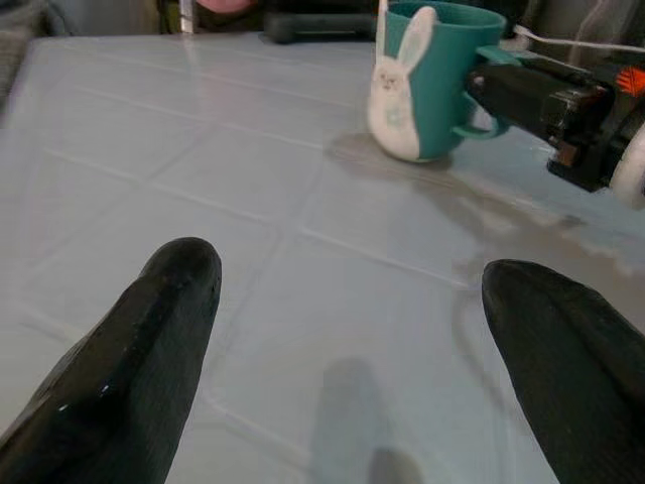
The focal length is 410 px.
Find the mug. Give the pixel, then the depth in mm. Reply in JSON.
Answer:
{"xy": [433, 81], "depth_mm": 256}

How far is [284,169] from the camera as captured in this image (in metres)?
0.281

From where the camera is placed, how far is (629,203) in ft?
0.607

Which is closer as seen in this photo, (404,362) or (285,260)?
(404,362)

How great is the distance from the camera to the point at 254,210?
0.239 m

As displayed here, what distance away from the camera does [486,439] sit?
0.137 m

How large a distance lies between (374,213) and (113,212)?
0.490 feet

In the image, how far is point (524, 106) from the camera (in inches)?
8.28

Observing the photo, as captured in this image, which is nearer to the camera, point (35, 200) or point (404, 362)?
point (404, 362)

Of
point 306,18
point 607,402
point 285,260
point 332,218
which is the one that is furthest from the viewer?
point 306,18

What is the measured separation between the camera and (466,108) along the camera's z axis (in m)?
0.270

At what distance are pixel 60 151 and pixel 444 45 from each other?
267 millimetres

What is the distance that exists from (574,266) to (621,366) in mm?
177

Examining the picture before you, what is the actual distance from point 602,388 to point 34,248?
235mm

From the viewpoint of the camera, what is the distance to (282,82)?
0.433 meters

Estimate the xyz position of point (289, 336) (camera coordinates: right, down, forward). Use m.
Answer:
(-0.015, 0.039, 0.167)

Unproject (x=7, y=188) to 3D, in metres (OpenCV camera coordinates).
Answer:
(-0.194, -0.031, 0.247)

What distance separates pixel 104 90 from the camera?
0.394 meters
